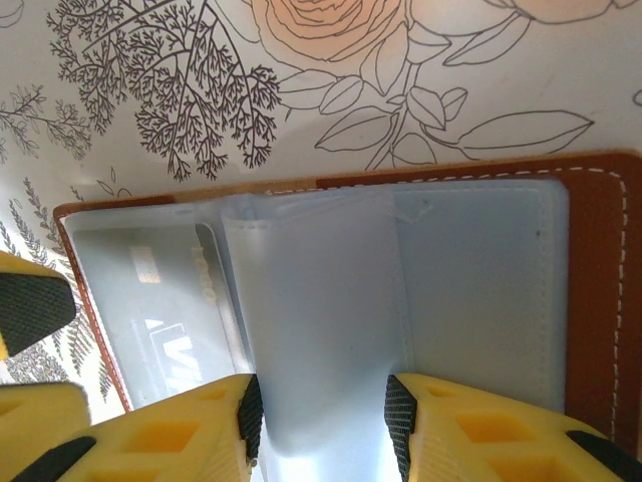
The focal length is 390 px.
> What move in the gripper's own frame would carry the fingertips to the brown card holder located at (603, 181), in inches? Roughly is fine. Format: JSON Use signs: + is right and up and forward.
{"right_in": 2, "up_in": 2, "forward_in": 0}
